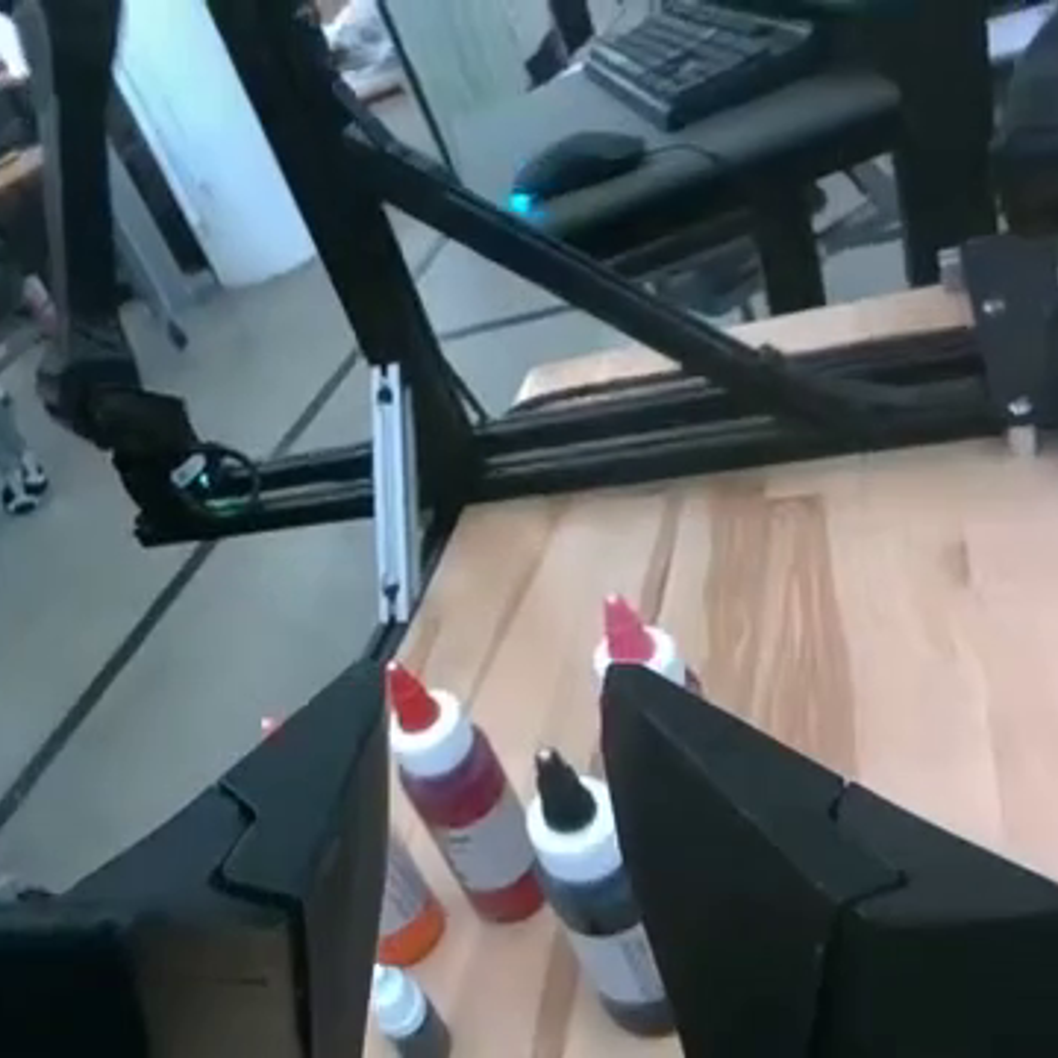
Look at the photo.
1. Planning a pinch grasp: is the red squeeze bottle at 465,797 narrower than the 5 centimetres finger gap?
Yes.
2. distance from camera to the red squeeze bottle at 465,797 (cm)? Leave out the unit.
32.8
